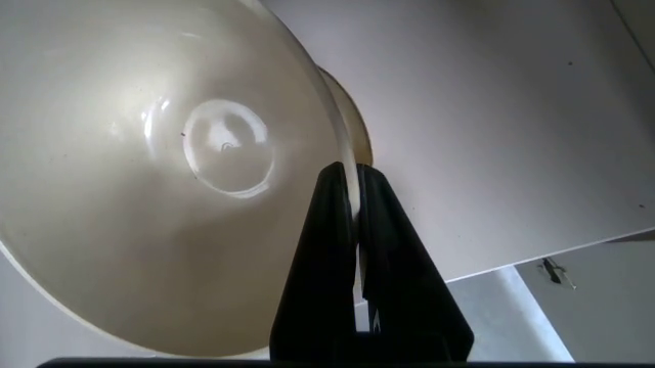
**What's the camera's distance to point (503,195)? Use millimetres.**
177 millimeters

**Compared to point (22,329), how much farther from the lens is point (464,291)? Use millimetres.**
328 millimeters

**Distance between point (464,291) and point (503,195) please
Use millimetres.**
424 millimeters

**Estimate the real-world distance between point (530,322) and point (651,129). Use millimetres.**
441 millimeters

